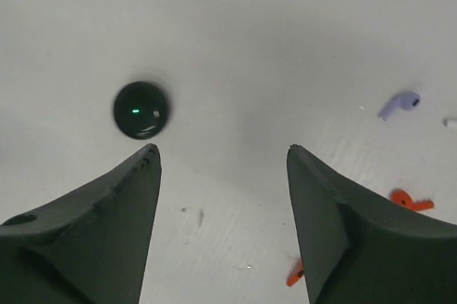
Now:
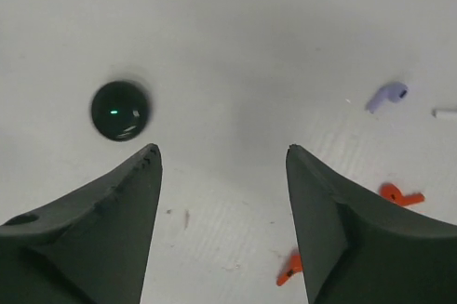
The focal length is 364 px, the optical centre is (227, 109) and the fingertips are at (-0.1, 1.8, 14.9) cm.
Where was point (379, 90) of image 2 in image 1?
[391, 99]
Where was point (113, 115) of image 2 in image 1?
[134, 114]
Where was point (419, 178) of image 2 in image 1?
[429, 185]
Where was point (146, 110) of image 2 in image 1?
[166, 110]
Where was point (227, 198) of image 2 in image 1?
[240, 199]
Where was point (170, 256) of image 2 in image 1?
[184, 253]
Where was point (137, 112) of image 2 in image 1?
[157, 112]
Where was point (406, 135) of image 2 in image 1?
[417, 143]
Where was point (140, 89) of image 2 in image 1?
[161, 90]
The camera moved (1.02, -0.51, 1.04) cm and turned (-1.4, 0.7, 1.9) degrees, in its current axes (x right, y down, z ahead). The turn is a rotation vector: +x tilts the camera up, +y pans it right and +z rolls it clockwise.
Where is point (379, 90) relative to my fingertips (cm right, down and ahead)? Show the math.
Same point in image 1: (391, 99)
Lens distortion: small
Corrected for the turn = (391, 99) rotated by (1.4, -0.7, -1.9) degrees = (385, 85)
Parallax in x = 385 - 379 = 6 px, too small to triangulate
Depth ≈ 27.8 cm
Right of the camera = (x - centre x) * depth / focal length = (379 - 227) * 27.8 / 364 = 11.6 cm
Down from the camera = (y - centre y) * depth / focal length = (90 - 109) * 27.8 / 364 = -1.5 cm
Offset = (right, down, depth) - fingertips = (11.6, -1.5, 27.8) - (-0.1, 1.8, 14.9) = (11.7, -3.3, 12.9) cm
Would closing now pinch that exact spot? no
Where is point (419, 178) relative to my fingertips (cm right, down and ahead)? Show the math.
Same point in image 1: (429, 185)
Lens distortion: small
Corrected for the turn = (429, 185) rotated by (1.4, -0.7, -1.9) degrees = (425, 169)
Parallax in y = 169 - 178 = -9 px, too small to triangulate
Depth ≈ 27.7 cm
Right of the camera ≈ 14.8 cm
Down from the camera ≈ 5.3 cm
Offset = (right, down, depth) - fingertips = (14.8, 5.3, 27.7) - (-0.1, 1.8, 14.9) = (14.9, 3.5, 12.8) cm
Would closing now pinch that exact spot? no
